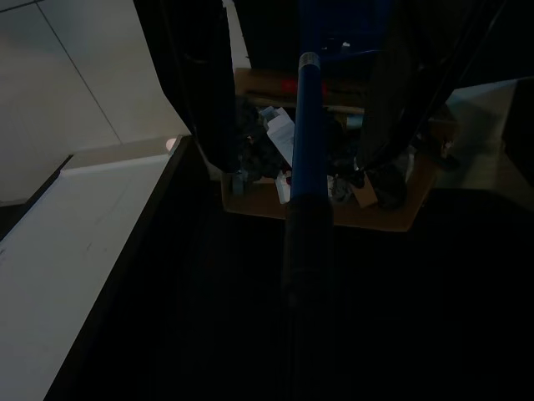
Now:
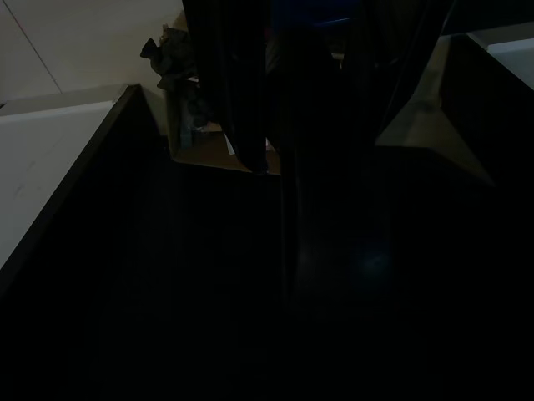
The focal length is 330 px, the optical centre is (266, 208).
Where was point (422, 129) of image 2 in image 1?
[483, 171]
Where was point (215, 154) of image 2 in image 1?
[265, 203]
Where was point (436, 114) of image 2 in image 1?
[499, 157]
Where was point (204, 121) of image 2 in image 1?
[258, 176]
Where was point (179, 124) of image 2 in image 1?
[231, 175]
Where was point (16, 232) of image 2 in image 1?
[84, 289]
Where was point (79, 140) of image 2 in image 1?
[139, 193]
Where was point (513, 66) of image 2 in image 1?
out of view
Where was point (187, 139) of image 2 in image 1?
[238, 189]
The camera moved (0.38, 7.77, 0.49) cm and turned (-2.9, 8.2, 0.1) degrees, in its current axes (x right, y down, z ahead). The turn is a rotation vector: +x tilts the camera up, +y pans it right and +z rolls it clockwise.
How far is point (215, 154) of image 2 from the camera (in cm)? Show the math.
Match in image 1: (265, 203)
Lens distortion: small
With the camera's turn undone = (265, 203) rotated by (2.9, -8.2, -0.1) degrees = (217, 186)
Parallax in y = 186 - 154 = 32 px
Pixels from centre = 186 - 208 = -22 px
Depth = (focal length * move down - pixels from centre * move ahead) / parallax = (330 * 7.77 - (-22) * 0.49) / 32 = (2564.1 - (-10.78)) / 32 = 2574.88 / 32 = 80.5 cm
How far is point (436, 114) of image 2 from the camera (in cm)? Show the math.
Match in image 1: (499, 157)
Lens distortion: small
With the camera's turn undone = (499, 157) rotated by (2.9, -8.2, -0.1) degrees = (436, 144)
Parallax in y = 144 - 114 = 30 px
Pixels from centre = 144 - 208 = -64 px
Depth = (focal length * move down - pixels from centre * move ahead) / parallax = (330 * 7.77 - (-64) * 0.49) / 30 = (2564.1 - (-31.36)) / 30 = 2595.46 / 30 = 86.5 cm
